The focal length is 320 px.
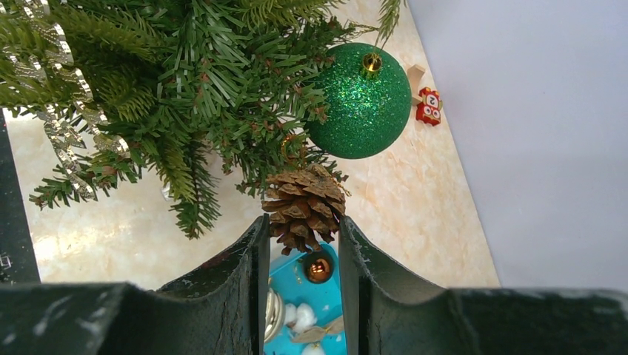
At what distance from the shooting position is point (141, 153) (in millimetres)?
138

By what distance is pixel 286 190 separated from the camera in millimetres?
130

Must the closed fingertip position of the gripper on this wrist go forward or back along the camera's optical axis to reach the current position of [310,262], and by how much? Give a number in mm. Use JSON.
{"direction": "forward", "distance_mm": 302}

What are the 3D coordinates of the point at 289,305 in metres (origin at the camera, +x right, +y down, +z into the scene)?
(-0.035, 0.176, 0.449)

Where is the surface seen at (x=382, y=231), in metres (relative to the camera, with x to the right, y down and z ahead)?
(0.118, 0.089, 0.554)

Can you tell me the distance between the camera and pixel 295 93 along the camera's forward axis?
161 millimetres

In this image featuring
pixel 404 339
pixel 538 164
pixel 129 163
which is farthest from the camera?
pixel 538 164

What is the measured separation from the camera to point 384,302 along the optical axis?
0.060 metres

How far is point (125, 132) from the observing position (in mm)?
132

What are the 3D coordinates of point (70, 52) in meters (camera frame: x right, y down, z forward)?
(-0.080, -0.042, 0.104)

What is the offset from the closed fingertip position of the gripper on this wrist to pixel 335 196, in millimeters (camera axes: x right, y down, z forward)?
(13, -14, -15)

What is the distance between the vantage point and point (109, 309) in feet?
0.110

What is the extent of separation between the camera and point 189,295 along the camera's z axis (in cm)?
6.5

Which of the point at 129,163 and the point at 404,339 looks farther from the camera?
the point at 129,163

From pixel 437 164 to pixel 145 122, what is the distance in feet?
1.928

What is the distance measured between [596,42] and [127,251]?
688 mm

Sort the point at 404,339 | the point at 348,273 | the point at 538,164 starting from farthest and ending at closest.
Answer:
the point at 538,164, the point at 348,273, the point at 404,339

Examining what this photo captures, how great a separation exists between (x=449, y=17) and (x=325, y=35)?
1.842 ft

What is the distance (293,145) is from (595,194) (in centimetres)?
54.5

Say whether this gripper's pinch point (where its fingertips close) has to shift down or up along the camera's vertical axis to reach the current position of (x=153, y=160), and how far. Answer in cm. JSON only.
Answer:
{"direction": "up", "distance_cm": 2.9}

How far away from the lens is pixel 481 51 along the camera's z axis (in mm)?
583

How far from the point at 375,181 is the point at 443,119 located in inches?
9.18

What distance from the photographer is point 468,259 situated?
625 millimetres

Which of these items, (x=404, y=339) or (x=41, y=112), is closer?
(x=404, y=339)

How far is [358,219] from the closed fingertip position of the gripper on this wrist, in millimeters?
400

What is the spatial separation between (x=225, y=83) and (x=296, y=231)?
8.6cm

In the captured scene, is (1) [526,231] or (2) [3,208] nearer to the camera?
(2) [3,208]
